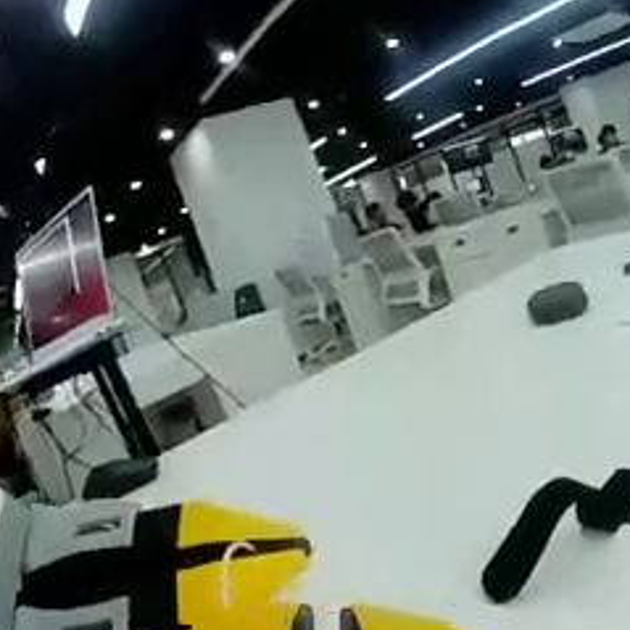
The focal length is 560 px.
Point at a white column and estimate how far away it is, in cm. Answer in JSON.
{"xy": [243, 167], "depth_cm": 458.3}
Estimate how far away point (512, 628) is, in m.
0.201
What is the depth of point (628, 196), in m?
2.085
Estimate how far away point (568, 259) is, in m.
0.980
